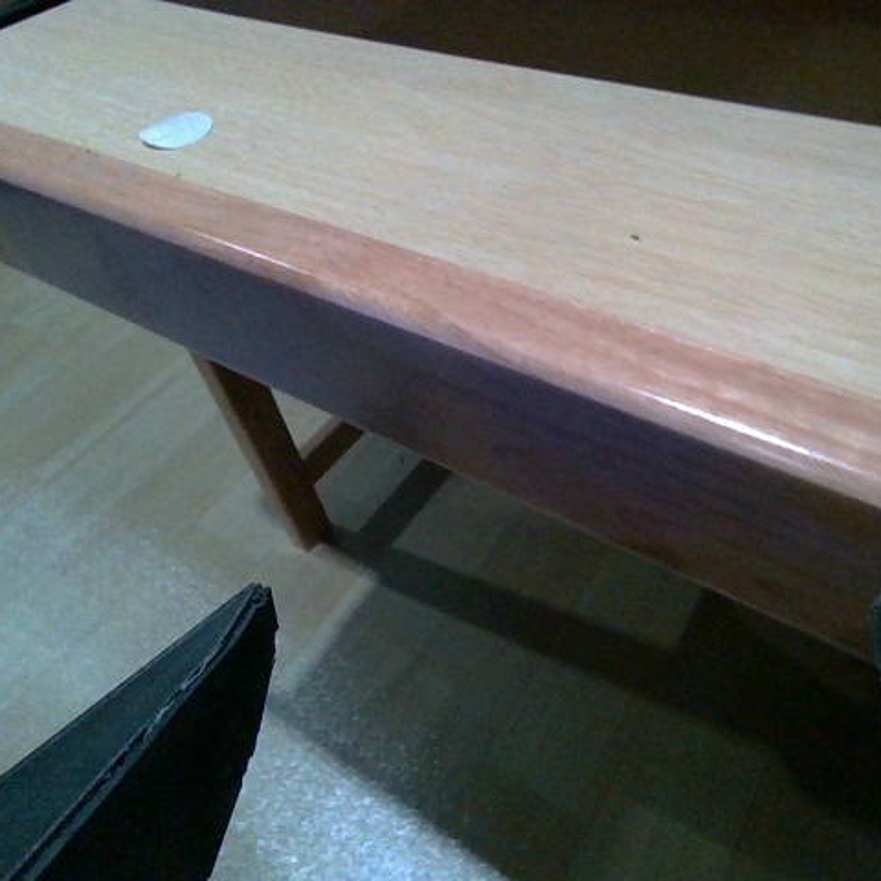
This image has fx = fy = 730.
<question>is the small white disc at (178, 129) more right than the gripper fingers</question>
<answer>No.</answer>
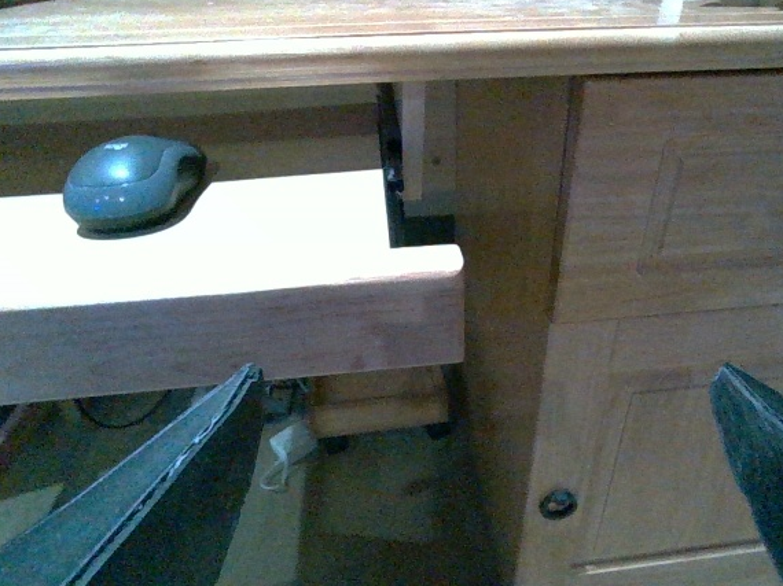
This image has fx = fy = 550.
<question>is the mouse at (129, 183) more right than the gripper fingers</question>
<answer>No.</answer>
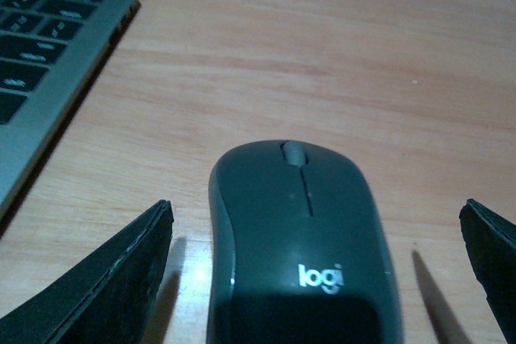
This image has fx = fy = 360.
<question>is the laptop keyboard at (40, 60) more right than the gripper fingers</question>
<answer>No.</answer>
